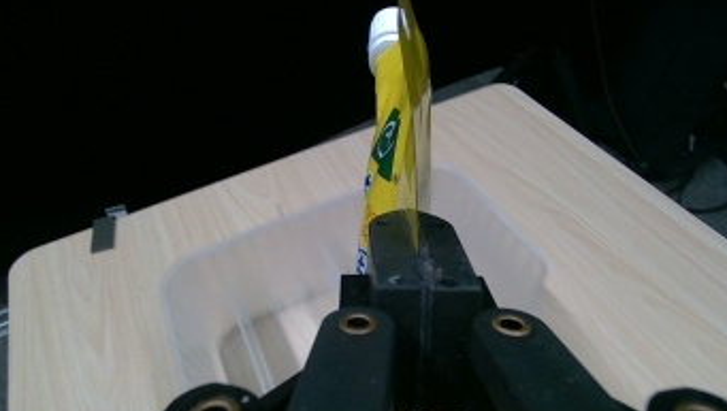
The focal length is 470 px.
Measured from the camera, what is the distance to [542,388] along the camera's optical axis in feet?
0.19

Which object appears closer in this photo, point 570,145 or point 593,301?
point 593,301

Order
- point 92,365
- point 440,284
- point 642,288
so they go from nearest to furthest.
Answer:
1. point 440,284
2. point 92,365
3. point 642,288

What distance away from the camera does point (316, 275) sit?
1.276 feet

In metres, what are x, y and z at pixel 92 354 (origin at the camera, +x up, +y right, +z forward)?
(-0.121, -0.220, 0.370)

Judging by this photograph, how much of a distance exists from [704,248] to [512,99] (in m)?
0.27

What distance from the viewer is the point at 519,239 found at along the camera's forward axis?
1.054ft

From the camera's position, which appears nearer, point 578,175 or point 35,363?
point 35,363

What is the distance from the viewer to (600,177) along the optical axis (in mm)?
486

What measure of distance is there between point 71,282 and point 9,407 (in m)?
0.11

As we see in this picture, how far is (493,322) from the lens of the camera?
7.2 cm

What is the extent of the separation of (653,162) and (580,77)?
1.080 feet

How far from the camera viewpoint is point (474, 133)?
0.55 metres

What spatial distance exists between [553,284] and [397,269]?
35.6cm

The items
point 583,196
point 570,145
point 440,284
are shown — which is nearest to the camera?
point 440,284

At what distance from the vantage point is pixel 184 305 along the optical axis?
324 mm

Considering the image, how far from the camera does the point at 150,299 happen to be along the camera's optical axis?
40.4cm

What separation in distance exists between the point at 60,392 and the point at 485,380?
395 mm

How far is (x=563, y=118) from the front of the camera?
1455 mm

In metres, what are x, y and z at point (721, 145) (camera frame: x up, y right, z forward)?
(0.181, 1.085, 1.406)

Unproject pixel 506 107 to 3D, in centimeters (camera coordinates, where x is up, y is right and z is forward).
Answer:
(12.2, 17.7, 57.8)

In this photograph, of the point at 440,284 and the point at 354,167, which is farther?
the point at 354,167

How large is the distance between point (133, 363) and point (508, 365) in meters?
0.38
